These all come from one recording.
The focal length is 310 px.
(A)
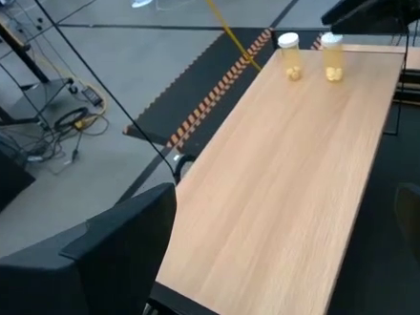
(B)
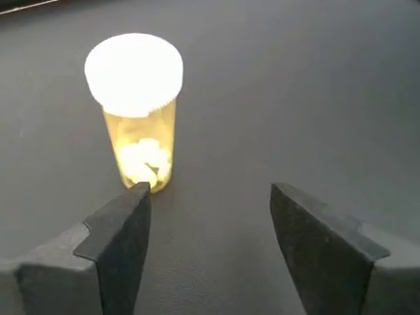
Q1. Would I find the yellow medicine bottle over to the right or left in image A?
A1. right

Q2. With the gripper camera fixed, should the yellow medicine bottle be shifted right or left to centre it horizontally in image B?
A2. right

